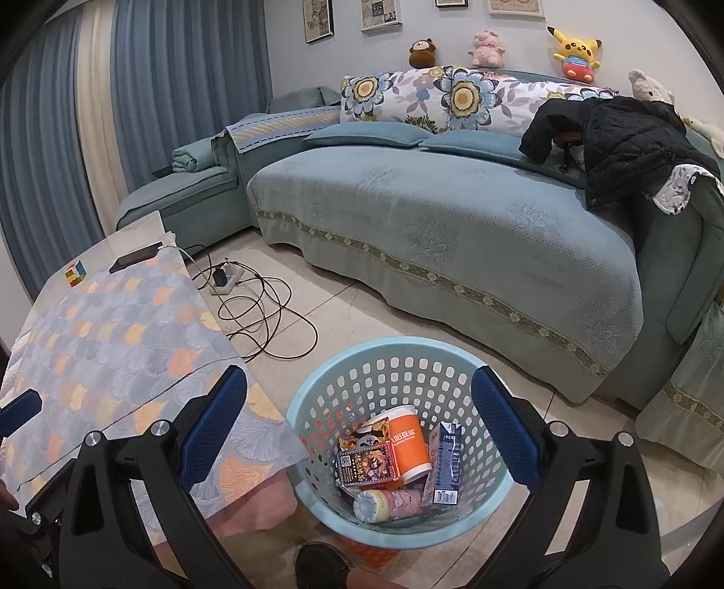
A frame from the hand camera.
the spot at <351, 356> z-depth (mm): 363
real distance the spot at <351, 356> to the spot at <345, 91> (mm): 1504
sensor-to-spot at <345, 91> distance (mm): 1251
